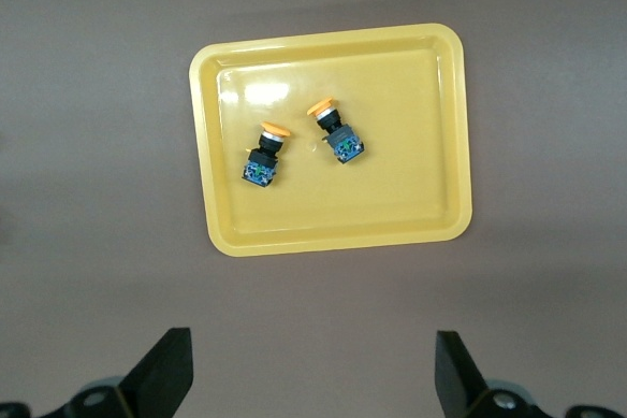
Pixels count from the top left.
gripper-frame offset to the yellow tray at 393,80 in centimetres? Right 7.6 cm / up 15.4 cm / forward 38.6 cm
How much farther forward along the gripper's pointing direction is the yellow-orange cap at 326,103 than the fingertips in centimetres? 35.9 cm
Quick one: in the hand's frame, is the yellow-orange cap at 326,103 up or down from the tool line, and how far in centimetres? Up 12.2 cm
